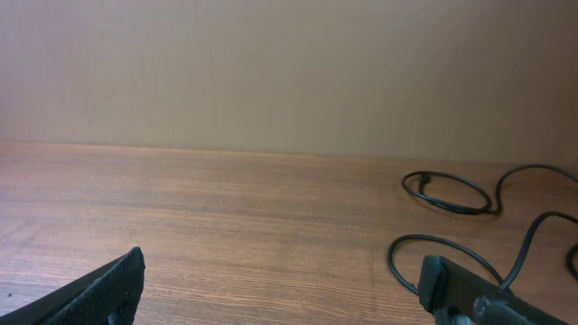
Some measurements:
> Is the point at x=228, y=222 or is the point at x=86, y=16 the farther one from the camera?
The point at x=86, y=16
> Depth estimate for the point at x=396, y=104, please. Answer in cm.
57.6cm
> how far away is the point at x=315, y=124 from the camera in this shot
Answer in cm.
61.2cm
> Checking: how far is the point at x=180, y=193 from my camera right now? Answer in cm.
49.2cm
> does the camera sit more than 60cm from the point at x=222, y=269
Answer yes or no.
No
